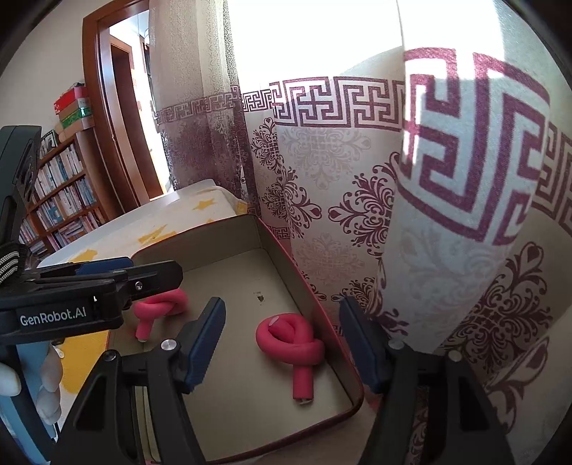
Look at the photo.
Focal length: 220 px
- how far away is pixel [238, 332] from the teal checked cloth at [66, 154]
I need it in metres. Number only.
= not in this picture
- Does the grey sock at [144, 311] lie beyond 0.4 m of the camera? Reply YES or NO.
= no grey sock visible
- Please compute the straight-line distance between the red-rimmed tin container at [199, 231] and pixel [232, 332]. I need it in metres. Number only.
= 0.13
